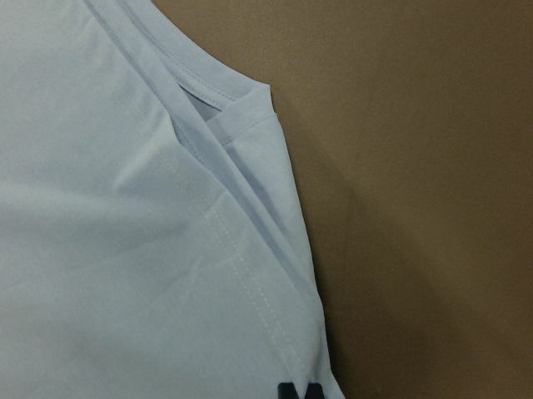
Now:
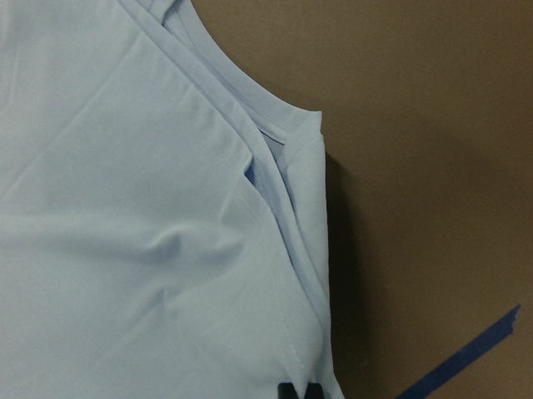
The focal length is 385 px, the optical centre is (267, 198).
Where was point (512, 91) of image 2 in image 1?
out of view
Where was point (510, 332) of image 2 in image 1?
out of view
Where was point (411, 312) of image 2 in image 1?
out of view
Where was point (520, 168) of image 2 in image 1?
out of view
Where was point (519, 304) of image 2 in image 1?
out of view
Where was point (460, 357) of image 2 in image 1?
out of view
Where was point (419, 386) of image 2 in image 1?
out of view
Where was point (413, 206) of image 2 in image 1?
out of view
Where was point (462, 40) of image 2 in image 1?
out of view
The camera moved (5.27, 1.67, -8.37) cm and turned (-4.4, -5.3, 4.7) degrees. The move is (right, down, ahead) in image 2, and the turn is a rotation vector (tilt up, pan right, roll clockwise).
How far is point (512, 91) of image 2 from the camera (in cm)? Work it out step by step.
In image 1: out of view, so can't triangulate
Estimated depth ≈ 23.6 cm
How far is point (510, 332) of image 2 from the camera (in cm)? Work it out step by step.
In image 1: out of view, so can't triangulate
Estimated depth ≈ 22.8 cm
